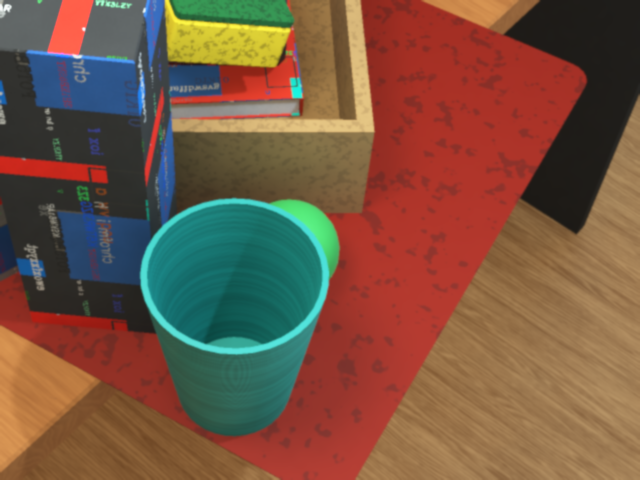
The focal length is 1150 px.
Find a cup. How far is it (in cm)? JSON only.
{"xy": [234, 302], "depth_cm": 62.4}
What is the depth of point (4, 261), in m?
0.651
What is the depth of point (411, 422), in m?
1.355
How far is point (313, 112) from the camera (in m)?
0.750
